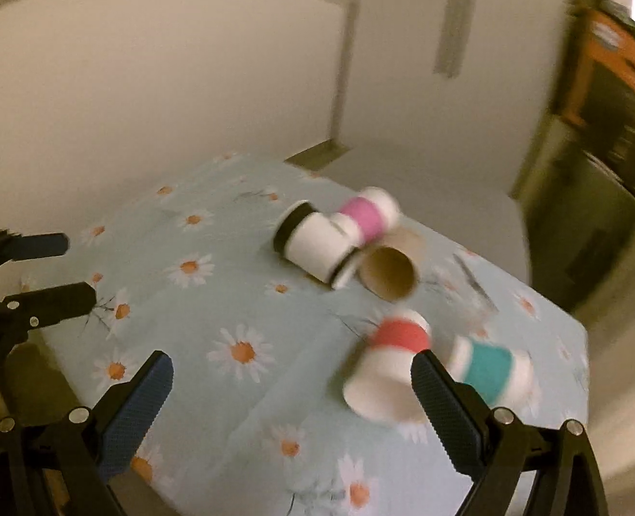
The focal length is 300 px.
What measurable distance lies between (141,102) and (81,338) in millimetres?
644

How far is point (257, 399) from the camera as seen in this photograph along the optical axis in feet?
0.794

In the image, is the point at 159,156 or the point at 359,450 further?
the point at 159,156

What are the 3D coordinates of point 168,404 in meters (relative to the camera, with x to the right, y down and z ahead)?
(-0.133, 0.132, 0.220)

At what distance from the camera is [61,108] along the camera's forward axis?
16.03 inches

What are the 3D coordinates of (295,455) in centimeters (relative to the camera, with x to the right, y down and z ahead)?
(-1.5, 16.6, 21.0)

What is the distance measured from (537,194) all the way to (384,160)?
784 millimetres

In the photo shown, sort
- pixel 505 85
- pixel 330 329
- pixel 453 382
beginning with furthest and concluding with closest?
pixel 505 85
pixel 330 329
pixel 453 382

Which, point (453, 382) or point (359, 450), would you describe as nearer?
point (453, 382)

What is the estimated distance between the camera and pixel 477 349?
0.248 meters

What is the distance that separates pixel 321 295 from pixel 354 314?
0.044 meters

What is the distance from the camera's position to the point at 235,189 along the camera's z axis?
18.84 inches

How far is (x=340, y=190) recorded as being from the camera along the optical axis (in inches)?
20.35

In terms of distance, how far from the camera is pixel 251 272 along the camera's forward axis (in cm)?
35.2

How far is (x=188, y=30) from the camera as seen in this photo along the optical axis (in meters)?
0.580

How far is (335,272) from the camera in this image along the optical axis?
330 mm

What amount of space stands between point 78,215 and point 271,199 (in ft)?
1.808
